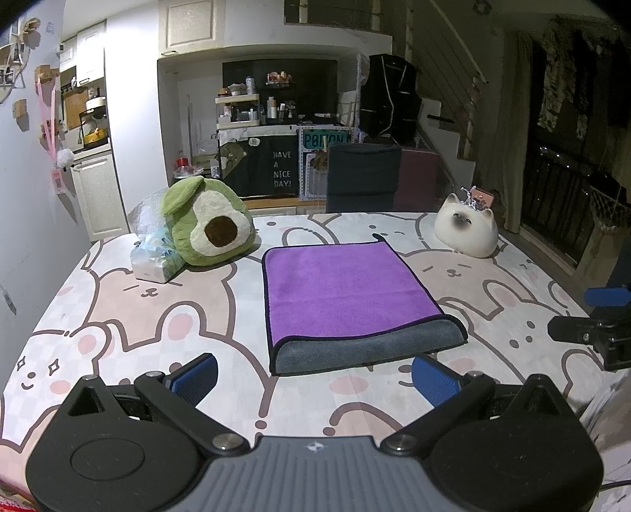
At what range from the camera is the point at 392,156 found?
1.323m

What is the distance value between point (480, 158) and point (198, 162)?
282.3 centimetres

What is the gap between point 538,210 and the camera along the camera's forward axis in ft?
7.714

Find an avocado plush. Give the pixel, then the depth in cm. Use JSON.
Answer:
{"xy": [205, 226], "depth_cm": 53.7}

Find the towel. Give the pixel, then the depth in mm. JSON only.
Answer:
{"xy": [347, 294], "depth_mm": 509}

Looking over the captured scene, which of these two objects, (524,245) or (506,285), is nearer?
(506,285)

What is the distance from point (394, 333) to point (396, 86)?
6.821 feet

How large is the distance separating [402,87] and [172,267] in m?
2.089

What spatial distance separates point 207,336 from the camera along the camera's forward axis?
0.424m

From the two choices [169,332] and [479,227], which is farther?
[479,227]

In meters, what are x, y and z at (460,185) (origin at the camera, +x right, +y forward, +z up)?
(1.330, 2.342, 0.936)

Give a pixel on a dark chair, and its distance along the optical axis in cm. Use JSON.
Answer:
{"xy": [363, 176], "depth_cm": 134.7}

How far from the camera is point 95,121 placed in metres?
1.671

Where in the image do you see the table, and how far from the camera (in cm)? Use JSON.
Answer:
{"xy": [119, 314], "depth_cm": 45.0}

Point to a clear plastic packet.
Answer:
(157,260)

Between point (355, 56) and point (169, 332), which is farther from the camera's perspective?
point (355, 56)

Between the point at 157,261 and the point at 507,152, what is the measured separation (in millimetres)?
3309

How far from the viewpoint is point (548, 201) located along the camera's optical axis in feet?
7.157

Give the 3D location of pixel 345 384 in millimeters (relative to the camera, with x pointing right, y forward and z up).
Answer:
(40, 364, -126)

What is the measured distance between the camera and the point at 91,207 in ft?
6.266

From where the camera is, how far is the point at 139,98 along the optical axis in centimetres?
149.8

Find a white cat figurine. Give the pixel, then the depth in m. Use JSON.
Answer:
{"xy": [467, 228], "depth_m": 0.618}

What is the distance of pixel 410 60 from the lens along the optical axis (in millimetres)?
1651
